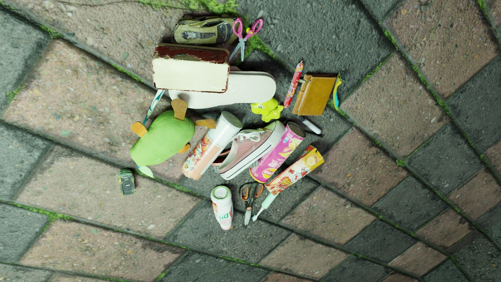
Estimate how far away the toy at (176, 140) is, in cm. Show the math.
Edges: (141, 172), (211, 118)
Real size parallel to the image plane ~ 23.1 cm
Size in the image = sqrt((211 - 141)**2 + (172 - 118)**2) = 88 px
Focal length ~ 360 px
Distance from the camera = focal length * real size / size in the image = 360 * 23.1 / 88 = 94.5 cm
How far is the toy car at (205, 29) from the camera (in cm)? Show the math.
Edges: (174, 37), (236, 35)
Real size parallel to the image plane ~ 14.2 cm
Size in the image = sqrt((236 - 174)**2 + (37 - 35)**2) = 62 px
Distance from the camera = focal length * real size / size in the image = 360 * 14.2 / 62 = 82.5 cm
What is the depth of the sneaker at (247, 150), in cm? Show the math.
Edges: (217, 171), (281, 121)
Real size parallel to the image plane ~ 23.1 cm
Size in the image = sqrt((281 - 217)**2 + (171 - 121)**2) = 81 px
Distance from the camera = focal length * real size / size in the image = 360 * 23.1 / 81 = 102.7 cm
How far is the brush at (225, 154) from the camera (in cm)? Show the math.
Edges: (213, 168), (257, 161)
Real size parallel to the image plane ~ 13.6 cm
Size in the image = sqrt((257 - 213)**2 + (168 - 161)**2) = 45 px
Distance from the camera = focal length * real size / size in the image = 360 * 13.6 / 45 = 108.8 cm
